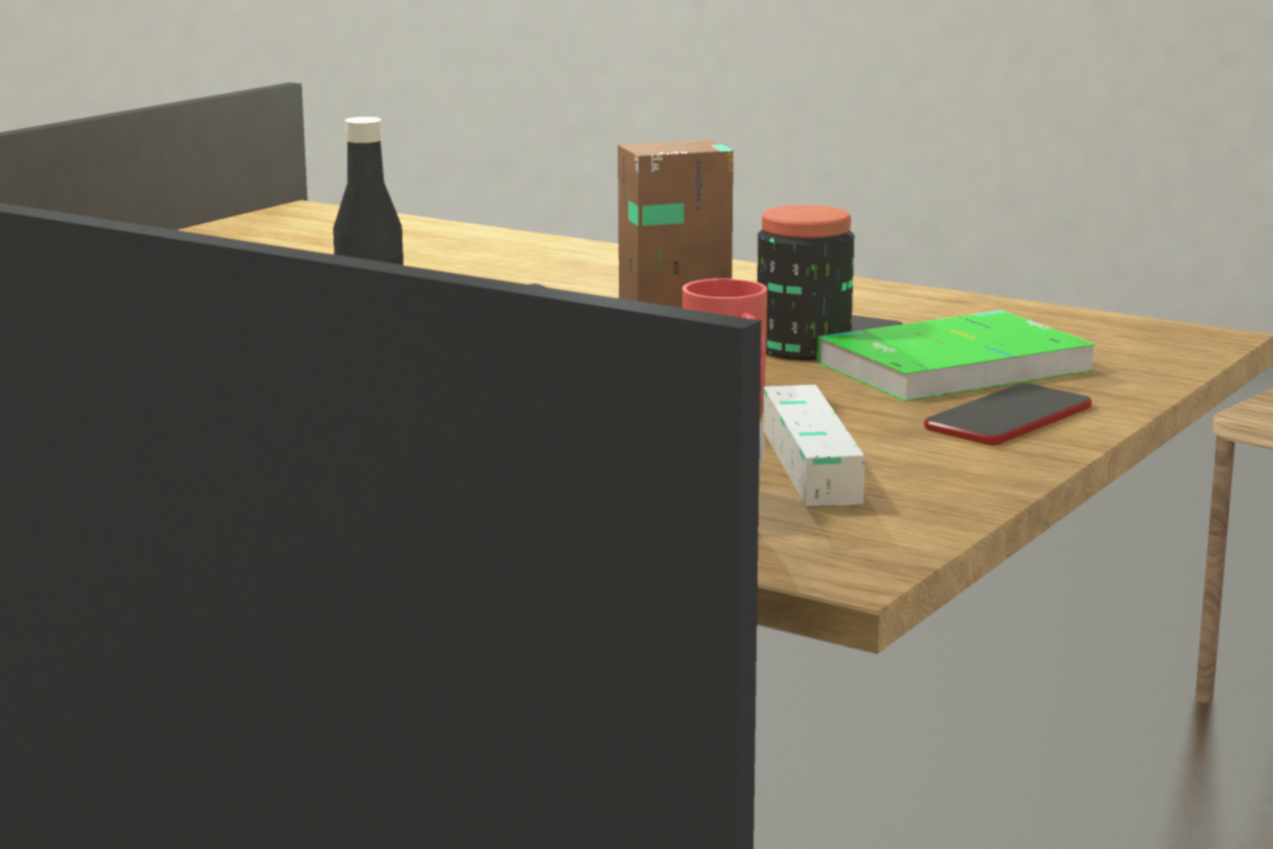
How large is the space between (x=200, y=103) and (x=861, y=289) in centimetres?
84.0

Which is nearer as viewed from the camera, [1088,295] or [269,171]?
[269,171]

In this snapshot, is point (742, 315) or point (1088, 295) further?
point (1088, 295)

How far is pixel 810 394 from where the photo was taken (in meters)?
1.671

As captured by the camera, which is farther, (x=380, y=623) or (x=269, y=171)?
(x=269, y=171)

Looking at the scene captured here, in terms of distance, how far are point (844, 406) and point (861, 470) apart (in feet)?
0.834

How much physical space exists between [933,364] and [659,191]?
337 mm

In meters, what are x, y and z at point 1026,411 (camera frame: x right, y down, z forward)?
(0.322, -0.011, 1.728)

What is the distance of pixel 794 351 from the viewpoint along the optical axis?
190.2 centimetres

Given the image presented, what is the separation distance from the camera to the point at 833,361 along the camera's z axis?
1.880m

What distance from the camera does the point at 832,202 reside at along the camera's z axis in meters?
5.005

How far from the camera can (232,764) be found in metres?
1.423

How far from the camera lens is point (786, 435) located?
1597mm

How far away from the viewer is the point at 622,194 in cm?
202.2

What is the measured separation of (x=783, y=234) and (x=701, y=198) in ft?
0.456

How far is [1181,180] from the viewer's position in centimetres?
502.7

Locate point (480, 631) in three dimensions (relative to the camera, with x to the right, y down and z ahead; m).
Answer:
(-0.094, 0.125, 1.265)
